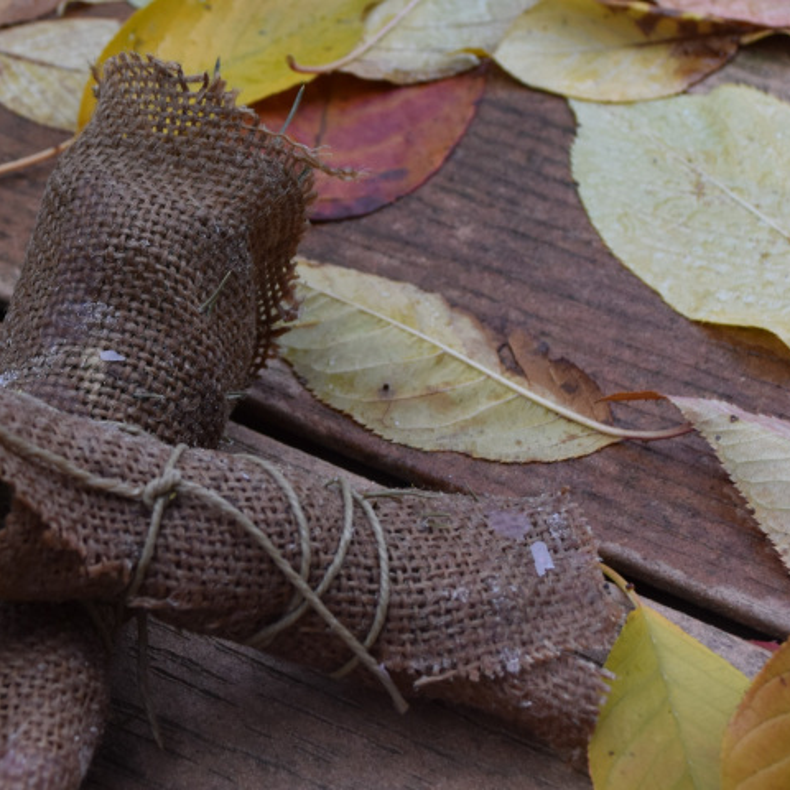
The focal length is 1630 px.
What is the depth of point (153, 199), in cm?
31.9
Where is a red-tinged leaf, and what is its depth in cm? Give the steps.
Location: (377, 134)
Edge pixels: (270, 127), (476, 109)
Size in pixels = sqrt((476 - 270)^2 + (127 - 109)^2) = 207 px
Actual size: about 5.1 cm
Depth = focal length * actual size / size in pixels = 1630 * 5.1 / 207 = 40.2 cm
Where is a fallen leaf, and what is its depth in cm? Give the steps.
Location: (436, 374)
Edge pixels: (298, 318), (654, 436)
Size in pixels = sqrt((654 - 298)^2 + (436 - 318)^2) = 375 px
Actual size: about 8.2 cm
Depth = focal length * actual size / size in pixels = 1630 * 8.2 / 375 = 35.6 cm
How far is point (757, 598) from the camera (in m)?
0.331
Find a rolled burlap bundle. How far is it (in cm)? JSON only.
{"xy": [298, 563], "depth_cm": 29.2}
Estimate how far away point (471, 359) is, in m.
0.358
